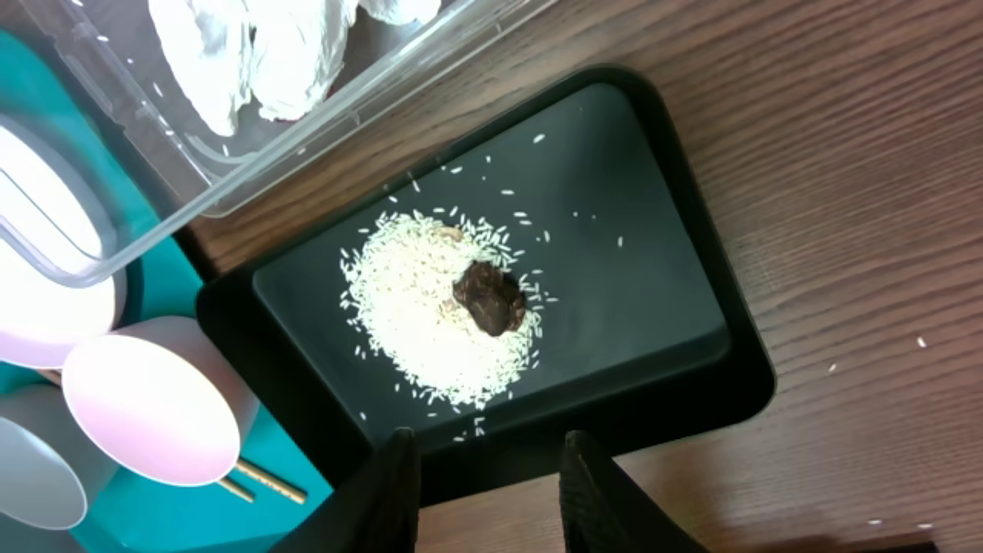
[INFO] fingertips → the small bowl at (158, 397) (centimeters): 29.3
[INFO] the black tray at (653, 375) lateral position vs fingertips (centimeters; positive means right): +9.6
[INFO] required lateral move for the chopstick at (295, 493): left
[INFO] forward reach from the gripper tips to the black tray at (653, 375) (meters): 0.168
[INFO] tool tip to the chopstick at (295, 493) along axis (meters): 0.208
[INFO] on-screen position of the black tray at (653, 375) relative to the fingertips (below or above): above
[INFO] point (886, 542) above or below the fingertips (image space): below
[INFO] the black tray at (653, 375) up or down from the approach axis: down
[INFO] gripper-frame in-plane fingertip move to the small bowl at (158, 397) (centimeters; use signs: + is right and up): [-20.3, -12.3]
